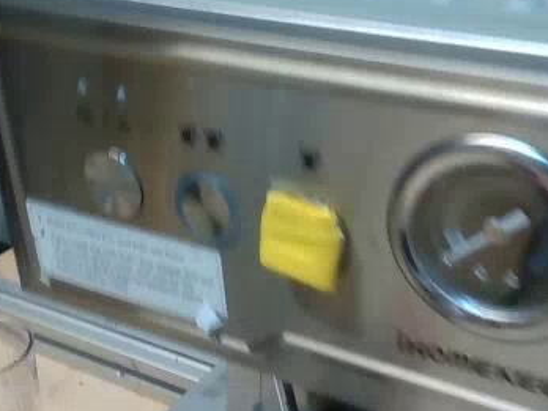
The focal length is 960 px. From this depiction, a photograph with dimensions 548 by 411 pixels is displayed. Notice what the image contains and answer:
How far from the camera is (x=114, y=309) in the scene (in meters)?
0.279

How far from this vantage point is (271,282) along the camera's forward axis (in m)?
0.243

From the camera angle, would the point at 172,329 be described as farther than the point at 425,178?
Yes

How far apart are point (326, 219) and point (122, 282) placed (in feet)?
0.247

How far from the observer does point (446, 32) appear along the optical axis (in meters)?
0.207

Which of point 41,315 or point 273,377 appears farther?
point 41,315

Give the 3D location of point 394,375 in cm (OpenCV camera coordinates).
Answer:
(3.0, 4.2, 23.5)

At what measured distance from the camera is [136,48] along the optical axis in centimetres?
23.6

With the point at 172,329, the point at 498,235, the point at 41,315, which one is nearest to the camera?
the point at 498,235

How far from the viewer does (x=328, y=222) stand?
8.84 inches

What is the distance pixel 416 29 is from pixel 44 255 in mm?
134

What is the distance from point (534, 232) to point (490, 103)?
28mm

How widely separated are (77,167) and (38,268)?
0.045 m

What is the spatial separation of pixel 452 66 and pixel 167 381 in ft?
1.484

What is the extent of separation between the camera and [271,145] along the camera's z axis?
227 millimetres

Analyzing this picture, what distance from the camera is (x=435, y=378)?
22.9 centimetres

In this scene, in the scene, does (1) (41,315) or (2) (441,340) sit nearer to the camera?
(2) (441,340)

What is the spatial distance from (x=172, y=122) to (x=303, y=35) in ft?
0.126

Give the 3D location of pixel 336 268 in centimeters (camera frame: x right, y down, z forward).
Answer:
(1.5, 1.5, 22.7)

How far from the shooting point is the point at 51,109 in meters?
0.258

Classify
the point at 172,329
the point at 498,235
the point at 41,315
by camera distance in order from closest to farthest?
the point at 498,235
the point at 172,329
the point at 41,315

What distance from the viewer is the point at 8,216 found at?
28.7 centimetres

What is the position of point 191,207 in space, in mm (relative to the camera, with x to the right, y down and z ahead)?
(-21, 0, 246)
